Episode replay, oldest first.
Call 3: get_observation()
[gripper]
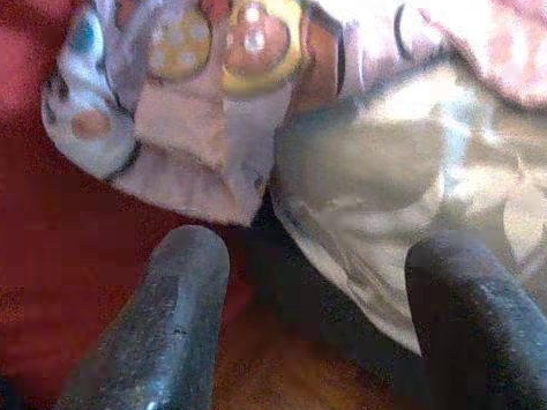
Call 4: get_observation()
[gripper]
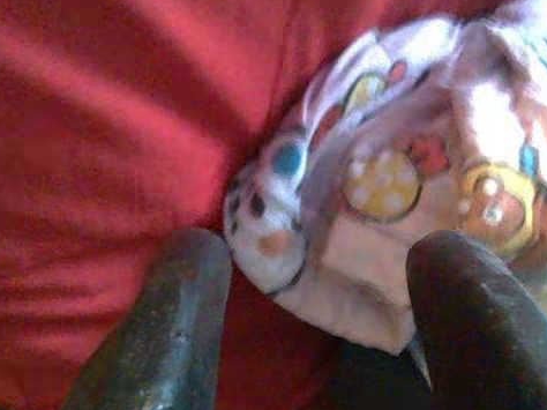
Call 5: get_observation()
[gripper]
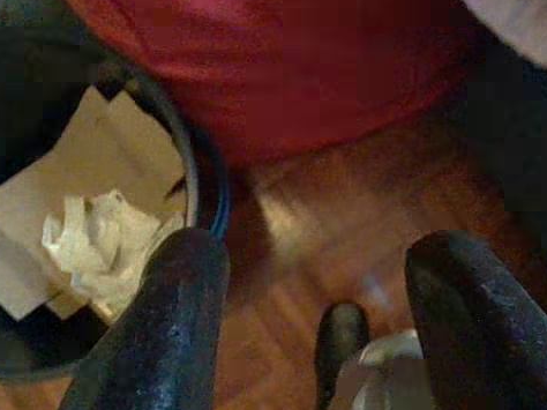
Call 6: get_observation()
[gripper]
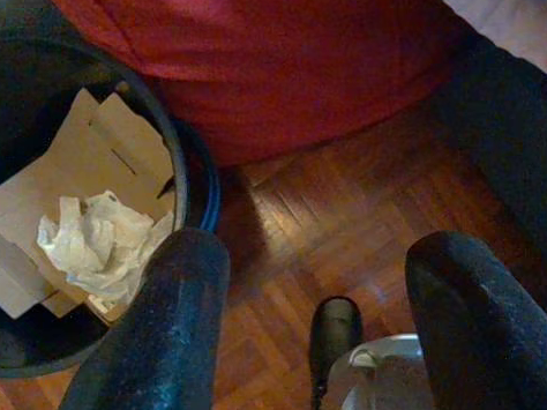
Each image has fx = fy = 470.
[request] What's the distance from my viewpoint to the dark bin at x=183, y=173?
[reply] 38.9 cm
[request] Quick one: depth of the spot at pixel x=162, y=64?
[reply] 39.1 cm
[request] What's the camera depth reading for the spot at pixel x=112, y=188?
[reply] 54.9 cm
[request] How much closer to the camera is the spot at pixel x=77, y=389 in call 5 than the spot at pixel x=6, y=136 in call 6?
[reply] 46.3 cm
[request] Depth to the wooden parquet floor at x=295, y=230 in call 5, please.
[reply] 64.6 cm
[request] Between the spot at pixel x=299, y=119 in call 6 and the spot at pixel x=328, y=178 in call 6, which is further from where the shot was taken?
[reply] The spot at pixel x=328, y=178 in call 6
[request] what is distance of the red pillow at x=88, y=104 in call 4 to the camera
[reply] 22.5 cm
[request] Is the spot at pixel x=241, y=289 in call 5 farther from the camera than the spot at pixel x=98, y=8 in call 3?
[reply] Yes
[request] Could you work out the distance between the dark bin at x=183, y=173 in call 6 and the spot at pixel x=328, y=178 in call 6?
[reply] 30.6 cm
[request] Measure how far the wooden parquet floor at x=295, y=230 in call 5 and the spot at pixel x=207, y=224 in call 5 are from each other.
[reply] 24.0 cm
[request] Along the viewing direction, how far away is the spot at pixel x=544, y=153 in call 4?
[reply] 33.9 cm
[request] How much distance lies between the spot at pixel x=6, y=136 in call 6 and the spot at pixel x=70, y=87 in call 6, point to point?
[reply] 10.3 cm
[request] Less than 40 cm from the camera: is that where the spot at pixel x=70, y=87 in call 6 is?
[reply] No
